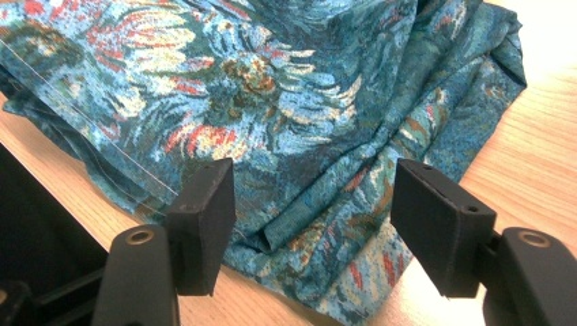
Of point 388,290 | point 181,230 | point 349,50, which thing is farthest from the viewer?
point 349,50

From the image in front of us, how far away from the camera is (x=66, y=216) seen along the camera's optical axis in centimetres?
13.6

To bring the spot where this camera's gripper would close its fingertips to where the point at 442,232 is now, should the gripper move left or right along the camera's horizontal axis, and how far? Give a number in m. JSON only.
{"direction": "right", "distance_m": 0.029}

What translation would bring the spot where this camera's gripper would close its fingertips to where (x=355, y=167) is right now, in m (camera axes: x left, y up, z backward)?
(-0.019, 0.007, -0.007)

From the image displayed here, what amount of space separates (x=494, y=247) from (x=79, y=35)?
17.8cm

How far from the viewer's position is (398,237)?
102 millimetres

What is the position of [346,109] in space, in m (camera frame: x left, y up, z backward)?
(-0.030, 0.027, -0.148)

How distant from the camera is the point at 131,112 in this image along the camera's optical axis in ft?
0.43

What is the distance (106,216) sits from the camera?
0.13 m

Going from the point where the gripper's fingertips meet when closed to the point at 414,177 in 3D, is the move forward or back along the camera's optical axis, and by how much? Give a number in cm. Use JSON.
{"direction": "back", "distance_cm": 2.9}

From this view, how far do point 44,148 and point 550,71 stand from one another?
283 mm

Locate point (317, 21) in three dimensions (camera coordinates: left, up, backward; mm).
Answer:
(-20, 93, -192)

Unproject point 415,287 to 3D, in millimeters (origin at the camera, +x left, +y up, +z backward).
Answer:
(-47, -46, -108)

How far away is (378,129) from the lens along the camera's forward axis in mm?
132

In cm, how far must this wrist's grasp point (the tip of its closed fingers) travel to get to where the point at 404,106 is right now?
6.5

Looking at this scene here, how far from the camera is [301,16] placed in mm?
196

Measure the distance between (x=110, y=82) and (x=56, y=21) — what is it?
0.04 metres

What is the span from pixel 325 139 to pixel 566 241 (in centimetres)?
10.3

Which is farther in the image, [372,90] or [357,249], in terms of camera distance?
[372,90]

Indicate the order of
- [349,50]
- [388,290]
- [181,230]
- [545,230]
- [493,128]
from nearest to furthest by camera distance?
[181,230] < [388,290] < [545,230] < [493,128] < [349,50]

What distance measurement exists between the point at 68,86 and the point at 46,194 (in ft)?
0.18

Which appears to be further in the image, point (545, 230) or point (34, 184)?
point (34, 184)

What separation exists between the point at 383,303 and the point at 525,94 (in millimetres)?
142

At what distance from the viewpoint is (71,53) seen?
0.440 feet

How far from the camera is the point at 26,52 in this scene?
0.13 m

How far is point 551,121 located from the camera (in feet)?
0.48

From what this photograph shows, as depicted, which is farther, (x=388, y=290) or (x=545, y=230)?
(x=545, y=230)
